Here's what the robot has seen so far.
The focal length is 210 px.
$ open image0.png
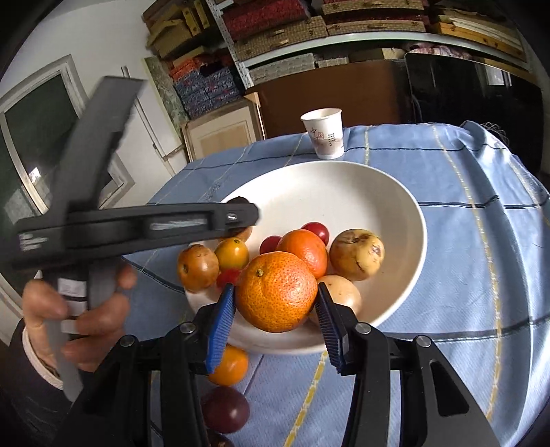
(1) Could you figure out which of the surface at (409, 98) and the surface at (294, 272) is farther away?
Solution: surface at (409, 98)
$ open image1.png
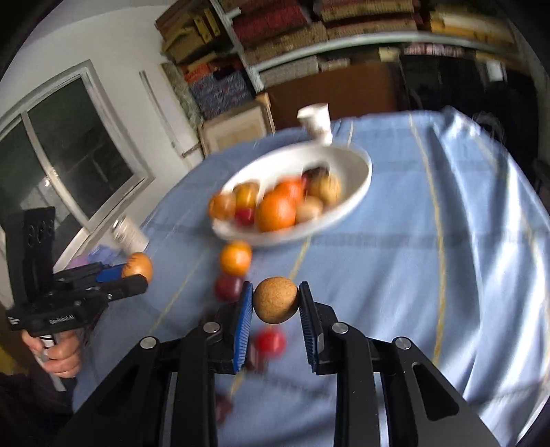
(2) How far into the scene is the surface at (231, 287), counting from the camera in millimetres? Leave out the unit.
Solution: 207
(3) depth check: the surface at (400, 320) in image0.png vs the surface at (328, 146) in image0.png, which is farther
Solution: surface at (328, 146) in image0.png
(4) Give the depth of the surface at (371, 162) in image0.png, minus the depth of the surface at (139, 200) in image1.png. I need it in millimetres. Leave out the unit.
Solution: -921
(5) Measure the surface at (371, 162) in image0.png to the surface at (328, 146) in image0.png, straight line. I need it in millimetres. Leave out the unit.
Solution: 81
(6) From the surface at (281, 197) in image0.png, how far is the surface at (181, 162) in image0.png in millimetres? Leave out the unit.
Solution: 1473
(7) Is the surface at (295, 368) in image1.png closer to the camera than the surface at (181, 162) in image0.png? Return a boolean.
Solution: True
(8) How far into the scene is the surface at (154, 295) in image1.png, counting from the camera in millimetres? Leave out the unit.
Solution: 291
